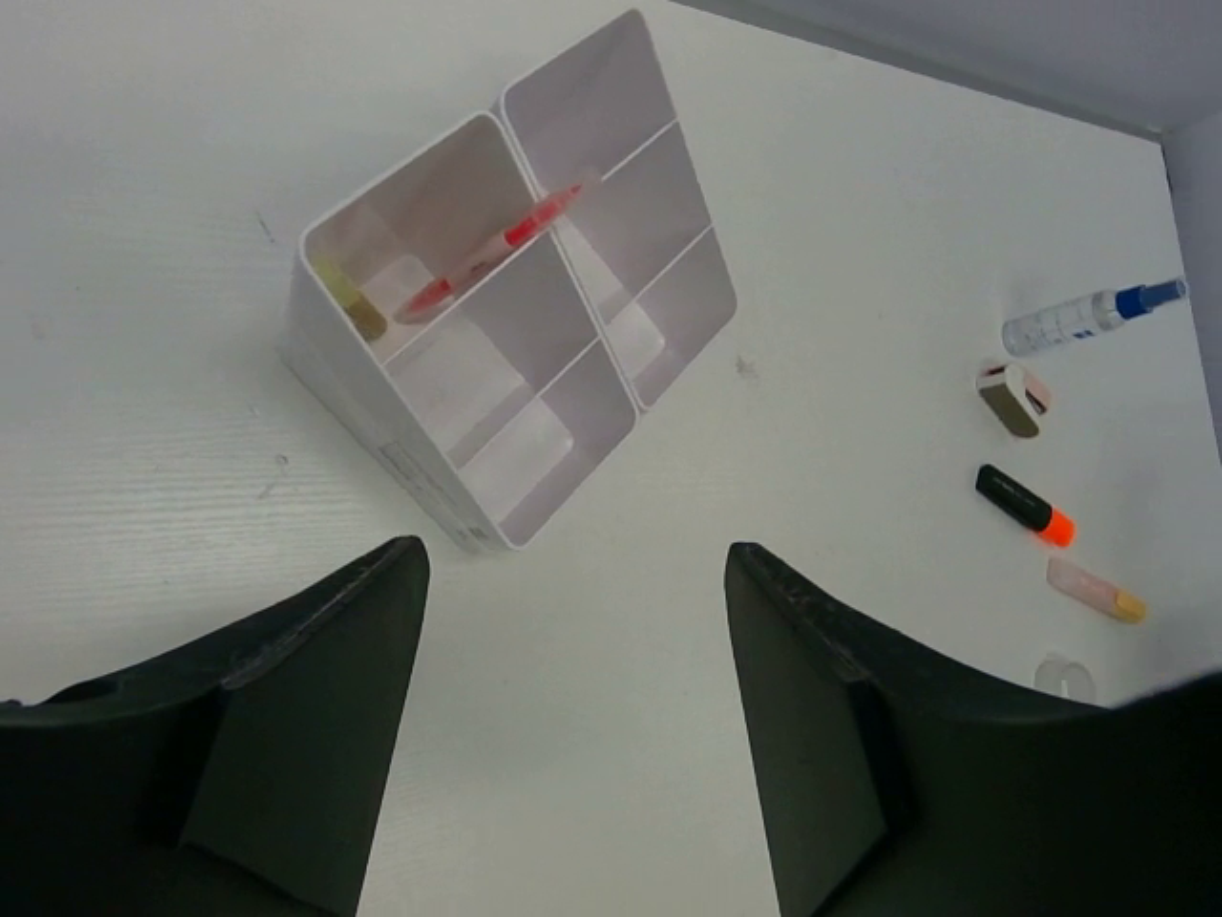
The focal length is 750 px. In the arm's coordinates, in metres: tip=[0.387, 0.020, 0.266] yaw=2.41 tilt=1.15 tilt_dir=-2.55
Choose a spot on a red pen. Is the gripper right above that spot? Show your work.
Red pen: pixel (493, 253)
Going straight down, the gripper lands at: (354, 596)
Offset right in the picture ≈ 0.031 m
Offset up in the picture ≈ 0.142 m
Picture right, in the arm's axes = (cos(yaw), sin(yaw)) = (cos(2.41), sin(2.41)) = (-0.744, 0.668)
Picture up, in the arm's axes = (-sin(yaw), cos(yaw)) = (-0.668, -0.744)
Move = offset right * picture right + offset up * picture up = 0.031 * (-0.744, 0.668) + 0.142 * (-0.668, -0.744) = (-0.118, -0.085) m
New position = tip + move = (0.387, 0.020) + (-0.118, -0.085) = (0.269, -0.065) m
Length of the move = sqrt((-0.118)^2 + (-0.085)^2) = 0.145 m
Lined up (within 0.02 m)? 0.145 >= 0.02, so no
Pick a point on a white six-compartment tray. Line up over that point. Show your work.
White six-compartment tray: pixel (501, 325)
Going straight down, the gripper lands at: (354, 596)
Offset right in the picture ≈ 0.058 m
Offset up in the picture ≈ 0.138 m
Picture right, in the arm's axes = (cos(yaw), sin(yaw)) = (cos(2.41), sin(2.41)) = (-0.744, 0.668)
Picture up, in the arm's axes = (-sin(yaw), cos(yaw)) = (-0.668, -0.744)
Move = offset right * picture right + offset up * picture up = 0.058 * (-0.744, 0.668) + 0.138 * (-0.668, -0.744) = (-0.135, -0.064) m
New position = tip + move = (0.387, 0.020) + (-0.135, -0.064) = (0.252, -0.044) m
Length of the move = sqrt((-0.135)^2 + (-0.064)^2) = 0.149 m
Lined up already (within 0.02 m)? 0.149 >= 0.02, so no
